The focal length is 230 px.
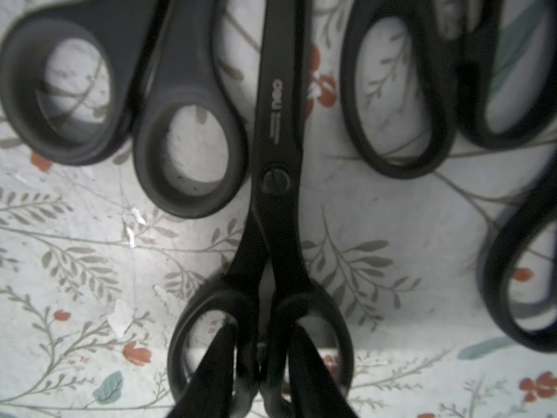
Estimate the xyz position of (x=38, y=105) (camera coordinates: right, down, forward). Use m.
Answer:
(-0.069, -0.028, 0.062)

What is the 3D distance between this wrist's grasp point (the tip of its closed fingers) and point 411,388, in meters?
0.07

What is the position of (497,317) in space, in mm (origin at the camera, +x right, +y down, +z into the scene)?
(79, 37, 91)

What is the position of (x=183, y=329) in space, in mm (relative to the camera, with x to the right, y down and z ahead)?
(-35, 42, 86)

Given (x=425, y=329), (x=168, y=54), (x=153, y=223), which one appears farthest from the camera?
(x=425, y=329)

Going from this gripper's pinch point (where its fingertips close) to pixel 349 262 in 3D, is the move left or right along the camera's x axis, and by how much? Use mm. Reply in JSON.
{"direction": "right", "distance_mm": 31}

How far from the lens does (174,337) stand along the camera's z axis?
0.09 metres

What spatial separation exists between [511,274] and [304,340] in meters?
0.07

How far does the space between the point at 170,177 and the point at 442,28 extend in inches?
3.40

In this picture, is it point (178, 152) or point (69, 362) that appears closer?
point (178, 152)

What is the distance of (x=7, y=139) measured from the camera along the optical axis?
0.216 feet

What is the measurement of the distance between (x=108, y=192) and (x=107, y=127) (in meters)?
0.02

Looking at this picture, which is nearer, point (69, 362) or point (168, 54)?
point (168, 54)

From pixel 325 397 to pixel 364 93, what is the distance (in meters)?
0.08

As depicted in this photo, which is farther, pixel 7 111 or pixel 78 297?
pixel 78 297

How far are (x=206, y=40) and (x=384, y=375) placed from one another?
0.452 ft

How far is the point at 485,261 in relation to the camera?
0.292 feet

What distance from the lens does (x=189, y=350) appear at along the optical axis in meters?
0.10

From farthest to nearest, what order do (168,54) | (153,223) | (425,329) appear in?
(425,329)
(153,223)
(168,54)

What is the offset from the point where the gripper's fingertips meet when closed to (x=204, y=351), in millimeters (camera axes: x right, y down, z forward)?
(-26, 7, 2)

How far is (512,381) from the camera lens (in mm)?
114

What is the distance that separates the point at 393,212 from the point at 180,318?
0.09 meters

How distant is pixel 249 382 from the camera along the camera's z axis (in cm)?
9.0

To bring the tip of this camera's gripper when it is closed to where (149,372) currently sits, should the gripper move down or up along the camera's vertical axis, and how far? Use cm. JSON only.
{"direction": "down", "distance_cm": 1.9}

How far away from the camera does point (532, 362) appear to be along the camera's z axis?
110 millimetres

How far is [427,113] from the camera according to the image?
0.232 feet

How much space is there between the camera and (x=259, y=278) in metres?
0.08
